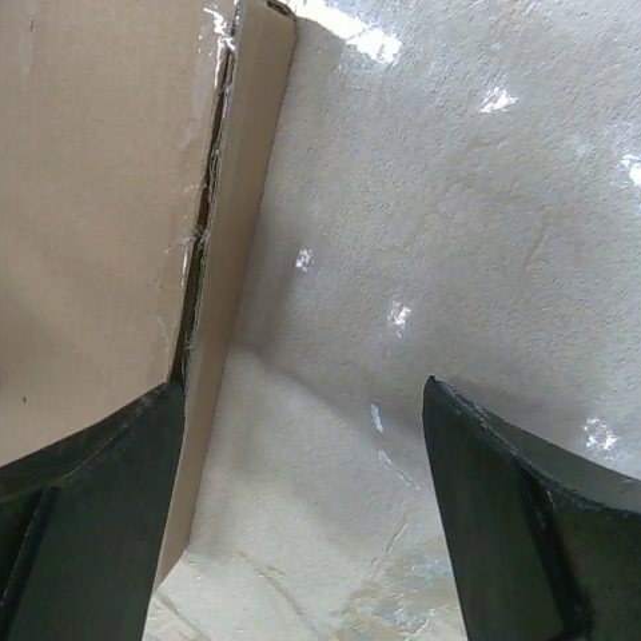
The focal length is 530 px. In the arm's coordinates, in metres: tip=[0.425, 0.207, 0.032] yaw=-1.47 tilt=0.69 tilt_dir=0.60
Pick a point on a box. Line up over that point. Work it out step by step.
Box: pixel (70, 152)
Going straight down, the gripper lands at: (325, 368)
Gap right in the image ≈ -0.060 m
Gap up in the image ≈ 0.064 m
Image right, in the arm's axes = (cos(yaw), sin(yaw)) = (cos(-1.47), sin(-1.47)) = (0.101, -0.995)
Image up, in the arm's axes = (-sin(yaw), cos(yaw)) = (0.995, 0.101)
Move = gap right × image right + gap up × image up = -0.060 × (0.101, -0.995) + 0.064 × (0.995, 0.101) = (0.058, 0.066) m
New position = tip + move = (0.425, 0.207) + (0.058, 0.066) = (0.483, 0.273) m
Length of the move = √(0.058² + 0.066²) = 0.088 m
Lined up to begin with (within 0.02 m)? 0.088 ≥ 0.02, so no
